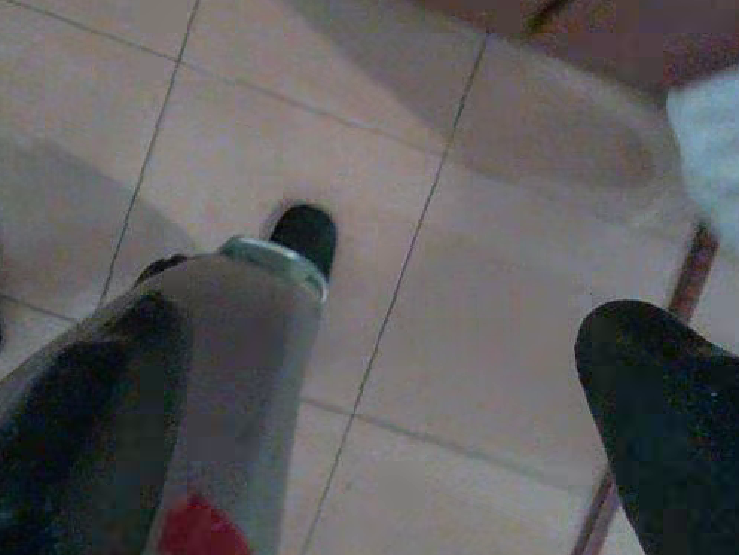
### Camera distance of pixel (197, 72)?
59.1 cm

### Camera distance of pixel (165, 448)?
8.8 cm

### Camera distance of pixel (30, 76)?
57.3 cm

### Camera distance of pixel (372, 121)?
61.5 cm

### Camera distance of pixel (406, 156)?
62.0 cm

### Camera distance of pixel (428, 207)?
62.6 cm

